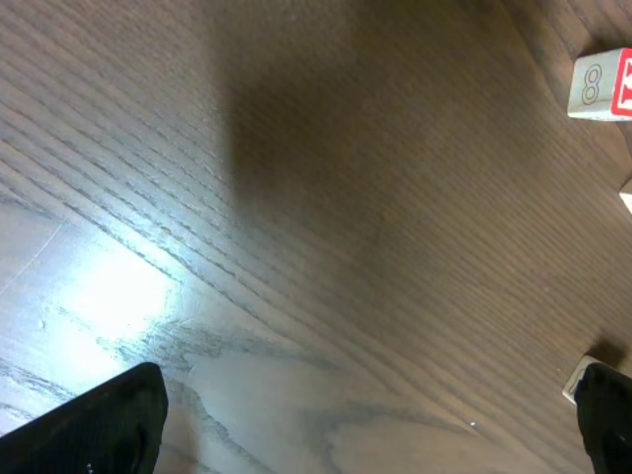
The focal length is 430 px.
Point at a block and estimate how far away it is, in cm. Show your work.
Position in the image: (620, 77)
Edges: (616, 120), (622, 49)
Size in pixels = √((622 - 616)² + (120 - 49)²) = 71 px
True size ≈ 3.2 cm
Distance = focal length × true size / size in pixels = 430 × 3.2 / 71 = 19.4 cm
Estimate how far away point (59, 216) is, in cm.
17.8
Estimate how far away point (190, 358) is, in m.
0.207
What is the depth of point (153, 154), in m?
0.181
